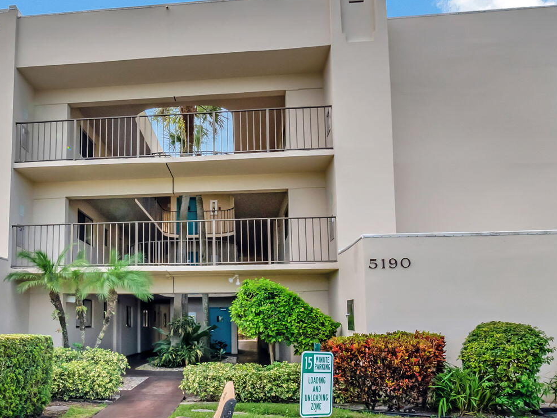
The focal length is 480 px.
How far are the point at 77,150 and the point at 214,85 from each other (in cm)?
433

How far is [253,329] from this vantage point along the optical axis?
28.3 feet

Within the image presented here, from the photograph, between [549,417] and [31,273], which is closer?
[549,417]

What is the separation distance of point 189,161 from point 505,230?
777cm

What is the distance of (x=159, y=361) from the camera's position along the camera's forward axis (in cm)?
1256

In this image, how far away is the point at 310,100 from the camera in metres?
13.9

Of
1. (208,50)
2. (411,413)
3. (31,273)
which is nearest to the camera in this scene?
(411,413)

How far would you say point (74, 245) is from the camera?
12.9m

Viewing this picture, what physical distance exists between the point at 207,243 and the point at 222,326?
6.27m

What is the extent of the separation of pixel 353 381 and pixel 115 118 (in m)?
9.63

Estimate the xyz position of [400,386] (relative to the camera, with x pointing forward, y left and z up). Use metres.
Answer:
(7.74, -1.85, -2.80)

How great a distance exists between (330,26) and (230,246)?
20.3 feet

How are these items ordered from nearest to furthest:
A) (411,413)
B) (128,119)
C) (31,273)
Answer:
(411,413) → (31,273) → (128,119)

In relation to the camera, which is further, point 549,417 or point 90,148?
point 90,148

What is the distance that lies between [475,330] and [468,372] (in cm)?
84

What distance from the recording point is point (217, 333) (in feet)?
63.3

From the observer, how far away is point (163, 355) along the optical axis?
12523 millimetres

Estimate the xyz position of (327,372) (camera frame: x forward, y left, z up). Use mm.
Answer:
(3420, -329, -1172)

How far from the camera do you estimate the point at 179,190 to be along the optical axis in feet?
43.2

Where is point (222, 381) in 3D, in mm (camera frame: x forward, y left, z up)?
(8389, 1028, -3159)

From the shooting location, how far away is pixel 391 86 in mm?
13398

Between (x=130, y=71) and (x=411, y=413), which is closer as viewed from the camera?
(x=411, y=413)

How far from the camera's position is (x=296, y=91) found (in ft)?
45.8
